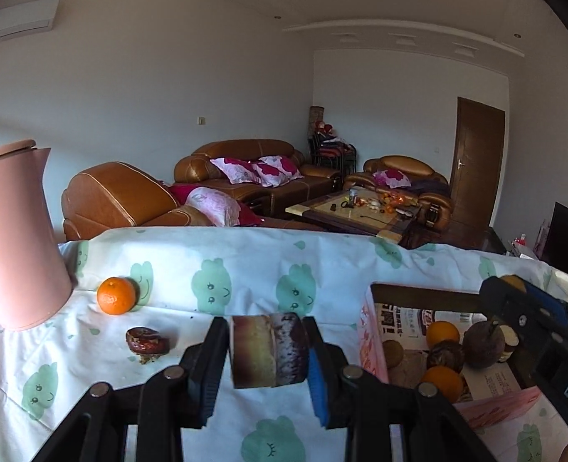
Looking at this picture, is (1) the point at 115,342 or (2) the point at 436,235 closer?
(1) the point at 115,342

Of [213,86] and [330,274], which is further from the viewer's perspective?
[213,86]

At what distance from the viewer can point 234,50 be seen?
2648 mm

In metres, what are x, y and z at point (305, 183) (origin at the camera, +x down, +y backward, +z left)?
(-0.563, -2.969, -0.260)

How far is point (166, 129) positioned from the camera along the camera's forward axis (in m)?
2.253

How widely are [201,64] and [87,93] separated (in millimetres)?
1337

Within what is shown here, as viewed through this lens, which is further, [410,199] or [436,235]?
[436,235]

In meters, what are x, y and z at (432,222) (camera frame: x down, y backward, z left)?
(-0.155, -2.928, -1.940)

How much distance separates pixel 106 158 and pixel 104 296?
2.221 meters

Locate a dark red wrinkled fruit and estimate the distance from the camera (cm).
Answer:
(146,341), 17.4 cm

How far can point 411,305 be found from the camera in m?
0.255

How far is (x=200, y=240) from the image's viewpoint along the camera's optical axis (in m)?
0.287

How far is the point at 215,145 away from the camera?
263.0cm

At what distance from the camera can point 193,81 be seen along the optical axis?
233.2cm

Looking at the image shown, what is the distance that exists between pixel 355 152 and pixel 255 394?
443.7 centimetres

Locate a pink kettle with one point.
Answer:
[8, 238]

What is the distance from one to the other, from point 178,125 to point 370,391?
2816 millimetres

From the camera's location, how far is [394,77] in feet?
11.500

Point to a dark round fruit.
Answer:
(483, 344)

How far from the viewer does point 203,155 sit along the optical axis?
249.7 centimetres
